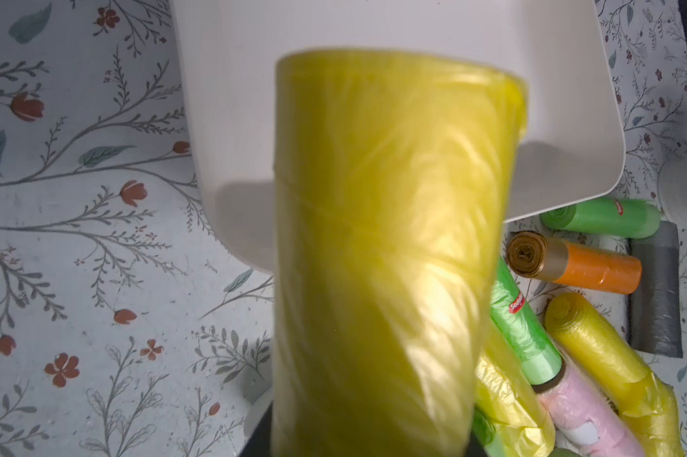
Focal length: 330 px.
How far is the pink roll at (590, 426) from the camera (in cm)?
30.4
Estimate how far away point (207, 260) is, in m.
0.230
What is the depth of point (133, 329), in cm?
20.9
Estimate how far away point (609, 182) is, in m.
0.292
